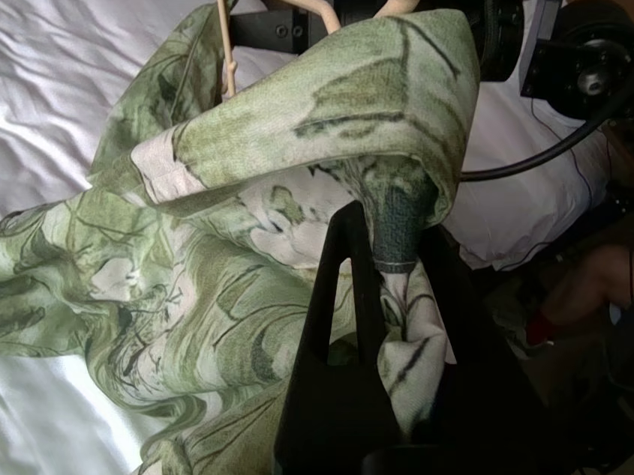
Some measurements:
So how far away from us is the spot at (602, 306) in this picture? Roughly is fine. Approximately 51 inches.
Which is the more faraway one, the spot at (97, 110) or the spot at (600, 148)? The spot at (600, 148).
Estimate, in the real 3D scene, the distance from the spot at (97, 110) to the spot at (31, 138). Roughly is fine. Approximately 3 inches.
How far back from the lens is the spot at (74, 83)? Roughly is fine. Approximately 23 inches.
